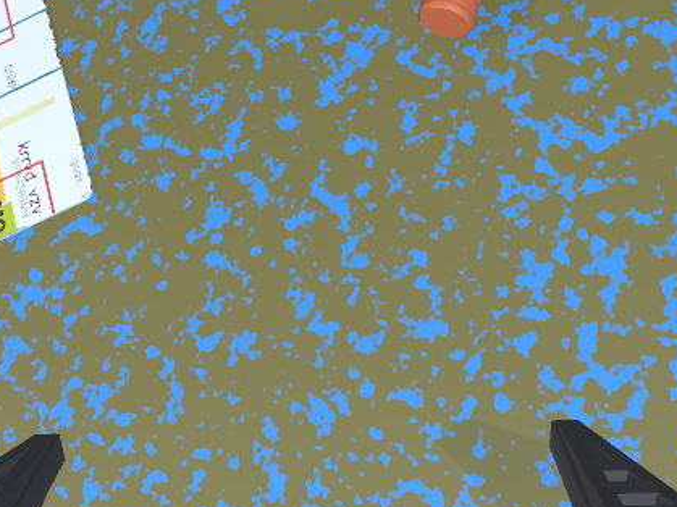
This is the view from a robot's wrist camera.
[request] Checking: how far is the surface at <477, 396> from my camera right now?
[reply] From where the picture was taken, the surface at <477, 396> is about 6.5 in away.
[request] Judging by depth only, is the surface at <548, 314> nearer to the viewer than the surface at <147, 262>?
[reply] Yep
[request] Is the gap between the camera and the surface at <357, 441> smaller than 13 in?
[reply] Yep
